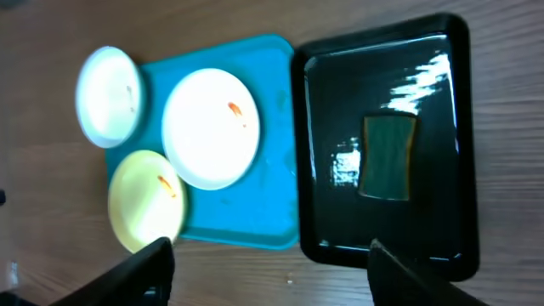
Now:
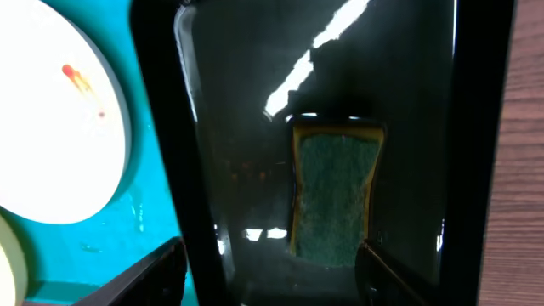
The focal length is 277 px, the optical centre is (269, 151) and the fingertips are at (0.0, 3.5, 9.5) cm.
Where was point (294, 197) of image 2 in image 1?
[363, 158]
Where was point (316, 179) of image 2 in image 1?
[375, 144]
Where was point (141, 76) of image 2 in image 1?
[289, 96]
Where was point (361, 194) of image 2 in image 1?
[403, 152]
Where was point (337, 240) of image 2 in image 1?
[388, 181]
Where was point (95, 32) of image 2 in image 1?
[250, 84]
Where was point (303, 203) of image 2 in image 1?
[368, 159]
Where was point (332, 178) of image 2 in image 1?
[385, 140]
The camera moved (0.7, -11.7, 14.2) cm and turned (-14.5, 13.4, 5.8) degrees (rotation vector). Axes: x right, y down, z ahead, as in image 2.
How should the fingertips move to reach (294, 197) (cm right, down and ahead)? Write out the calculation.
In image 1: (363, 158)
Lens distortion: small
Without the rotation = (363, 158) rotated by (14.5, -13.4, -5.8) degrees = (293, 82)
Disparity in y = 82 - 197 = -115 px
Pixels from centre = 82 - 151 = -69 px
Depth = (focal length × move down - pixels from centre × move ahead) / disparity = (277 × (-11.7) - (-69) × 14.2) / (-115) = (-3240.9 - (-979.8)) / (-115) = -2261.1 / (-115) = 19.7 cm
Right of the camera = (x - centre x) × depth / focal length = (294 - 269) × 19.7 / 277 = 1.8 cm
Down from the camera = (y - centre y) × depth / focal length = (197 - 151) × 19.7 / 277 = 3.3 cm
Offset = (right, down, depth) - fingertips = (1.8, 3.3, 19.7) - (0.0, 3.5, 9.5) = (1.8, -0.2, 10.2) cm
Is that point where the fingertips would close? no
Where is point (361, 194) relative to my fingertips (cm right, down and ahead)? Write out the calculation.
In image 1: (403, 152)
Lens distortion: small
Without the rotation = (403, 152) rotated by (14.5, -13.4, -5.8) degrees = (329, 73)
Disparity in y = 73 - 194 = -121 px
Pixels from centre = 73 - 151 = -78 px
Depth = (focal length × move down - pixels from centre × move ahead) / disparity = (277 × (-11.7) - (-78) × 14.2) / (-121) = (-3240.9 - (-1107.6)) / (-121) = -2133.3 / (-121) = 17.6 cm
Right of the camera = (x - centre x) × depth / focal length = (361 - 269) × 17.6 / 277 = 5.8 cm
Down from the camera = (y - centre y) × depth / focal length = (194 - 151) × 17.6 / 277 = 2.7 cm
Offset = (right, down, depth) - fingertips = (5.8, 2.7, 17.6) - (0.0, 3.5, 9.5) = (5.8, -0.8, 8.1) cm
Is that point where the fingertips would close? no
